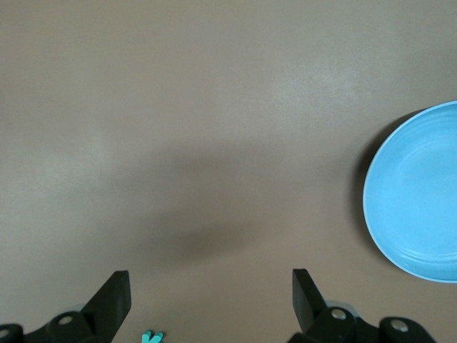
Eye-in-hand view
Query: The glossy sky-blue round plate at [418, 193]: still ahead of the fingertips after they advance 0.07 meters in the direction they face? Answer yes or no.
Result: yes
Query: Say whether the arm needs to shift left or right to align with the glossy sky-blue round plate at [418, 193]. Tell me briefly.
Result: That's right.
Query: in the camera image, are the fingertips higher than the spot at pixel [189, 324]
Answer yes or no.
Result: Yes.
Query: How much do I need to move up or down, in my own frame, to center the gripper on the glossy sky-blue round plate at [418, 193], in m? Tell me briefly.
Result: I'd say 0.019 meters up.
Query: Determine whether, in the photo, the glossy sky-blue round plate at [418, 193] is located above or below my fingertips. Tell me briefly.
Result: In the photo, the glossy sky-blue round plate at [418, 193] is above the fingertips.
